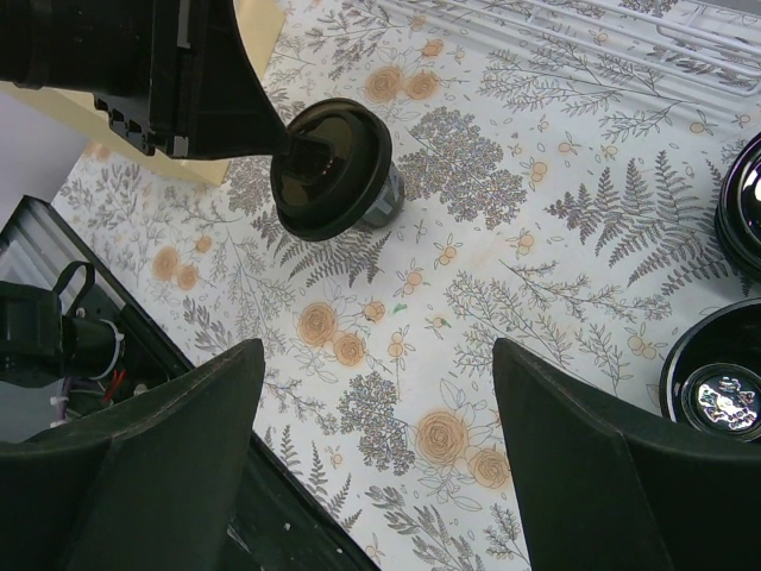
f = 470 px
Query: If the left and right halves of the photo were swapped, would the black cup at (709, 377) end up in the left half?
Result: yes
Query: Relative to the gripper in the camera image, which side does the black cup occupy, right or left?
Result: right
